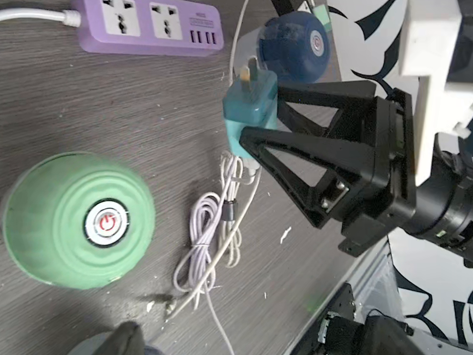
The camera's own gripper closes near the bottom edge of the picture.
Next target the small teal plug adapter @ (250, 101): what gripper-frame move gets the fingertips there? Left: 0.0 centimeters, up: 2.9 centimeters and forward: 12.8 centimeters
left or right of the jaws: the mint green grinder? Left
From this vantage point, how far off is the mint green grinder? 19.1 centimeters
